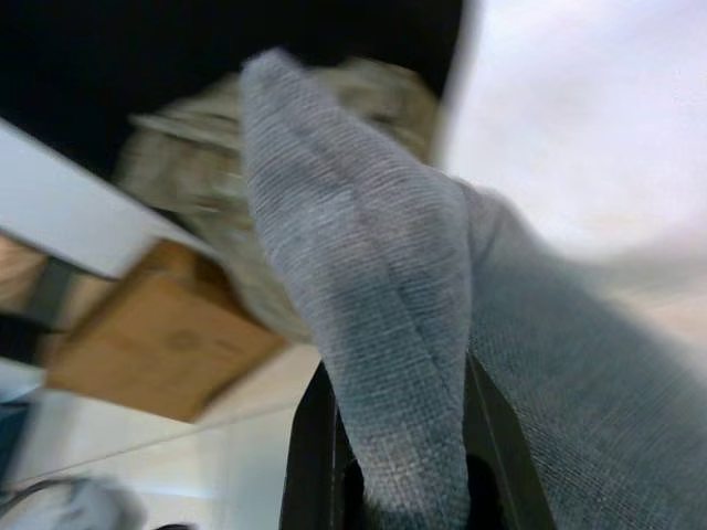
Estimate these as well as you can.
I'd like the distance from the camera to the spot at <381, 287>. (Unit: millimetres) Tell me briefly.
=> That's 68 millimeters.
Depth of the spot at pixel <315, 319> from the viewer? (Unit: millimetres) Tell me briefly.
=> Roughly 73 millimeters from the viewpoint.
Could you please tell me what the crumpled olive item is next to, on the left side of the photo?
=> A cardboard box
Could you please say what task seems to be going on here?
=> Handling a grey cloth
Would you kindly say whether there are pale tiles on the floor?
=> Yes, there are
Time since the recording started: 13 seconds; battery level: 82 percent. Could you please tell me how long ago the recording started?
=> The recording started 13 seconds ago.
